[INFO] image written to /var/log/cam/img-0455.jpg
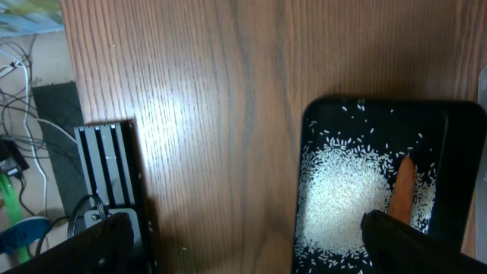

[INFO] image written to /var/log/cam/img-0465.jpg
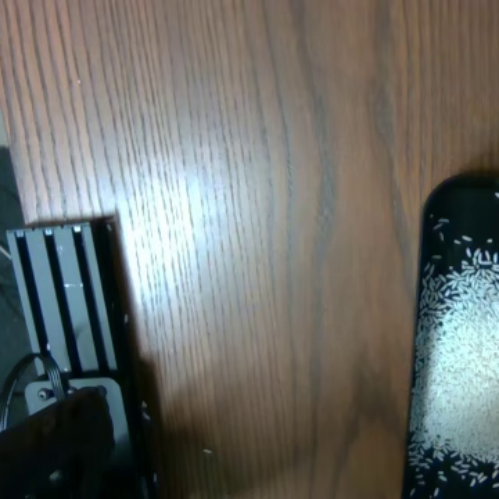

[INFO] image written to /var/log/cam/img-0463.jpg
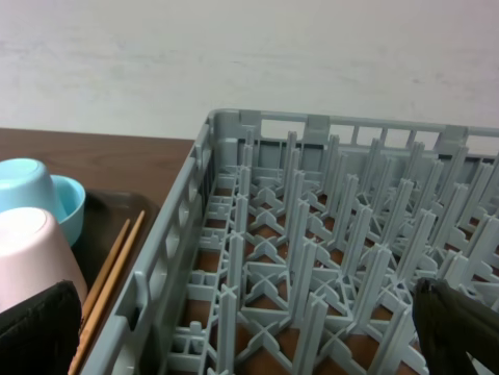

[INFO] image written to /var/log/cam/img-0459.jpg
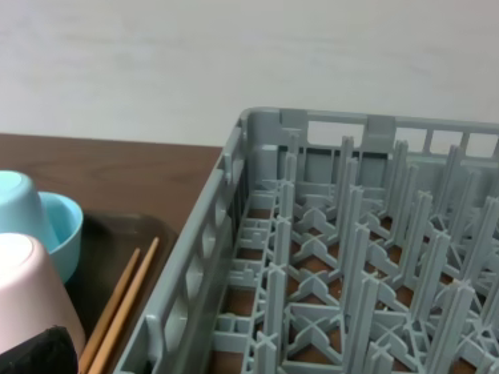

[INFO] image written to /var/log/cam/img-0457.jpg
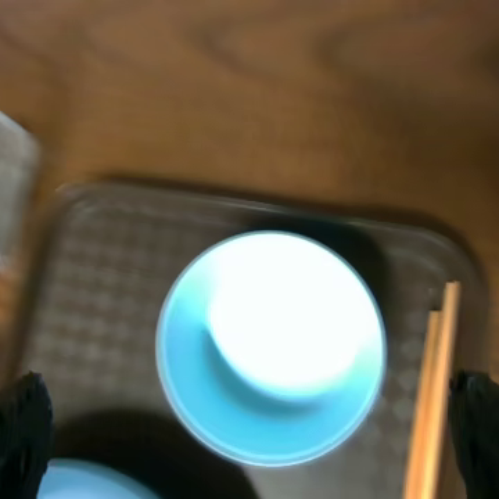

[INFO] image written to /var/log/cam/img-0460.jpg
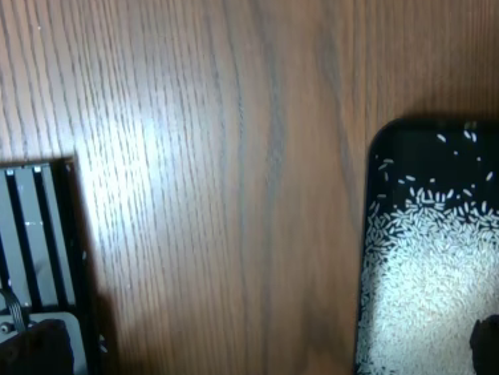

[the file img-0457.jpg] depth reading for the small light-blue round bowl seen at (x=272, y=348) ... 10.9 in.
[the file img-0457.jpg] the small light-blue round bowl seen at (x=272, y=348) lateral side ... Right.
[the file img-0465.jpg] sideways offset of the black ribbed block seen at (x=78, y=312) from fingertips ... Left by 6.4 in.
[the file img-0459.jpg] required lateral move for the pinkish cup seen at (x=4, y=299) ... Left.
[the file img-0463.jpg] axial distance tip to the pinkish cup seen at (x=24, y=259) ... 4.7 in.
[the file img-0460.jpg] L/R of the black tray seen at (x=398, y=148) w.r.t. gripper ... Right.
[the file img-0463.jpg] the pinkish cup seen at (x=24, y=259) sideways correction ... Left by 6.0 in.
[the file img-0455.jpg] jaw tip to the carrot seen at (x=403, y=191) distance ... 10.6 in.
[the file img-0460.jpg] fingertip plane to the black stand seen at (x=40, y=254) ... 7.2 in.
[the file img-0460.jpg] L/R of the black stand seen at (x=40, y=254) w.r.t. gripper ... Left.
